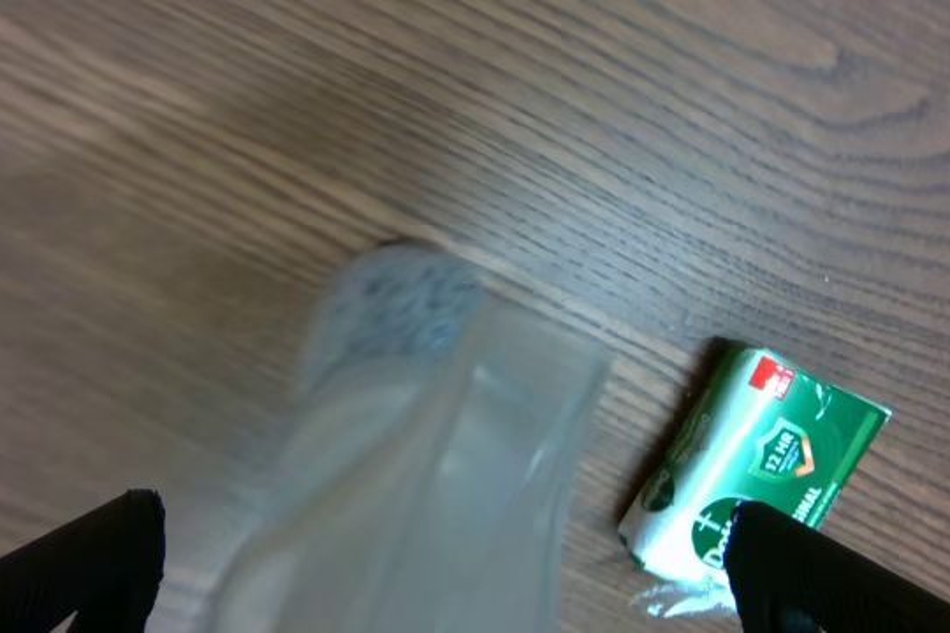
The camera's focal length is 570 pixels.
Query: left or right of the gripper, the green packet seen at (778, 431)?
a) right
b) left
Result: a)
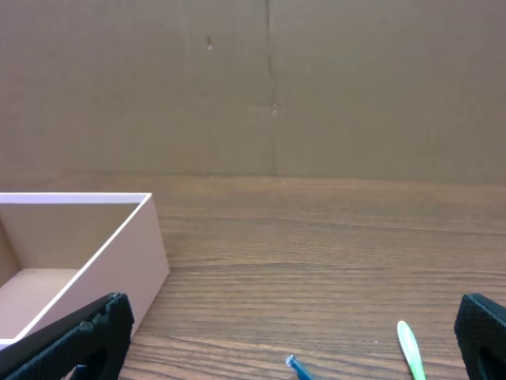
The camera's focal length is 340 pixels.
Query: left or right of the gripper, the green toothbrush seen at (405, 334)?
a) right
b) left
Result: a)
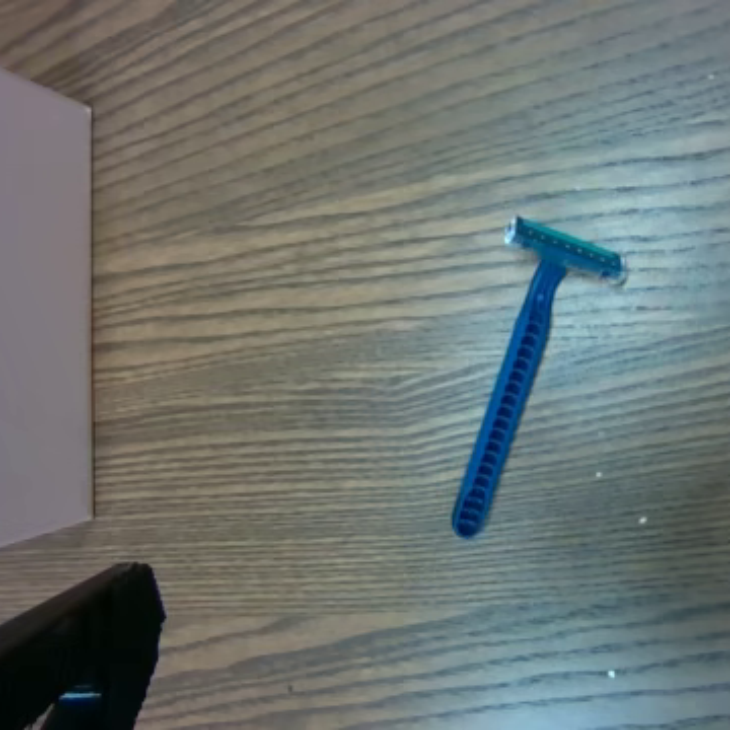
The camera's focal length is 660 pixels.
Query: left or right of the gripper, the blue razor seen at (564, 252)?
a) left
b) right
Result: b)
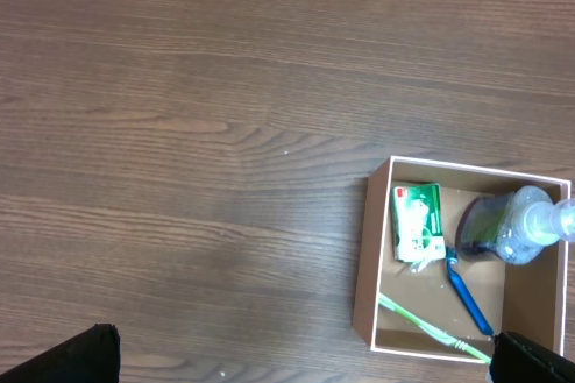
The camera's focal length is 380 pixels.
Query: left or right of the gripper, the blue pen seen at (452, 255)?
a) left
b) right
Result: b)
